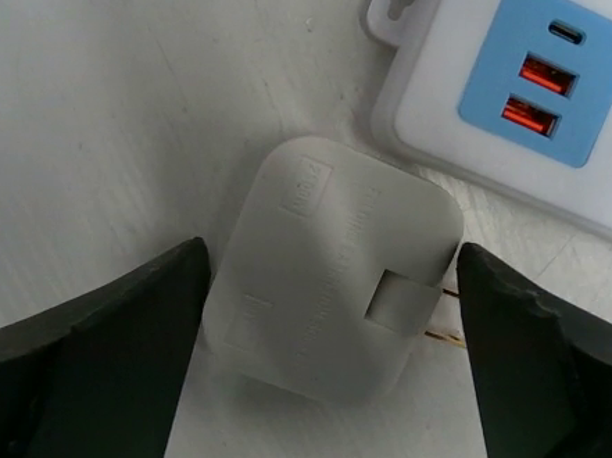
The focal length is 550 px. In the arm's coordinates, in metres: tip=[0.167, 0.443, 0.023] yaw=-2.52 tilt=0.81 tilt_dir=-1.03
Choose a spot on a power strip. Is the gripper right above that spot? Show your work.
Power strip: pixel (596, 67)
Spot straight below the gripper: (331, 254)
Offset right in the image ≈ 0.059 m
Offset up in the image ≈ 0.048 m
Image right, in the arm's axes = (cos(yaw), sin(yaw)) = (cos(-2.52), sin(-2.52)) = (-0.813, -0.582)
Image up, in the arm's axes = (-sin(yaw), cos(yaw)) = (0.582, -0.813)
Move = offset right * image right + offset up * image up = 0.059 * (-0.813, -0.582) + 0.048 * (0.582, -0.813) = (-0.020, -0.073) m
Goal = tip + move = (0.167, 0.443) + (-0.020, -0.073) = (0.147, 0.370) m
Length of the move = sqrt((-0.020)^2 + (-0.073)^2) = 0.076 m
Lined up (within 0.02 m)? 0.076 >= 0.02, so no
